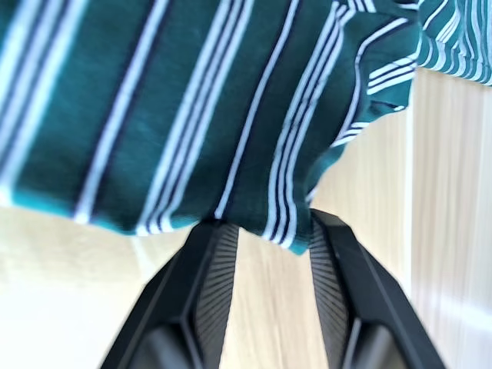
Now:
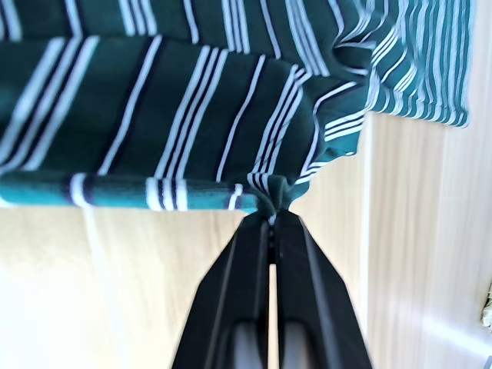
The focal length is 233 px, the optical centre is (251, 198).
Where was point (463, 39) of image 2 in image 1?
out of view
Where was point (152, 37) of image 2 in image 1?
out of view
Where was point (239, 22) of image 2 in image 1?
out of view
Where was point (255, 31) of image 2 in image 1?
out of view
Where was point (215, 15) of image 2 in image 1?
out of view
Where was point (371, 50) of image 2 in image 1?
out of view
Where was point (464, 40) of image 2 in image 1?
out of view
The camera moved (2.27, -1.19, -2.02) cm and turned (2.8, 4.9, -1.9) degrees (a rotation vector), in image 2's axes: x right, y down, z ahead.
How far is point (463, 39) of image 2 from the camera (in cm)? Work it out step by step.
In image 1: out of view, so can't triangulate
Depth by eye ≈ 24.4 cm
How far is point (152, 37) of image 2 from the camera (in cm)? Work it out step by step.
In image 1: out of view, so can't triangulate
Depth by eye ≈ 10.1 cm
